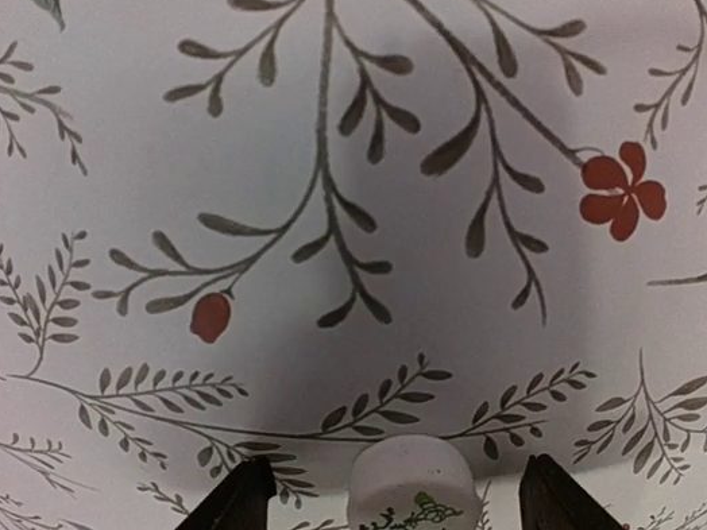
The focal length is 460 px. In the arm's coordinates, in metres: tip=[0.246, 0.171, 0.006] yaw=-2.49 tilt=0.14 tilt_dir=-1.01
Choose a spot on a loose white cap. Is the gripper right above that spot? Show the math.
Loose white cap: at (412, 499)
Where the gripper would land: (392, 482)
Offset right in the image ≈ 0.004 m
Offset up in the image ≈ 0.008 m (as if seen from straight overhead; perspective puts the point's pixel below the landing spot)
Image right, in the arm's axes = (cos(yaw), sin(yaw)) = (cos(-2.49), sin(-2.49)) = (-0.795, -0.606)
Image up, in the arm's axes = (-sin(yaw), cos(yaw)) = (0.606, -0.795)
Move = offset right · image right + offset up · image up = 0.004 · (-0.795, -0.606) + 0.008 · (0.606, -0.795) = (0.002, -0.009) m
Goal = tip + move = (0.246, 0.171) + (0.002, -0.009) = (0.248, 0.162) m
Distance to move = √(0.002² + (-0.009)²) = 0.009 m
Lined up (within 0.02 m)? 0.009 < 0.02, so yes
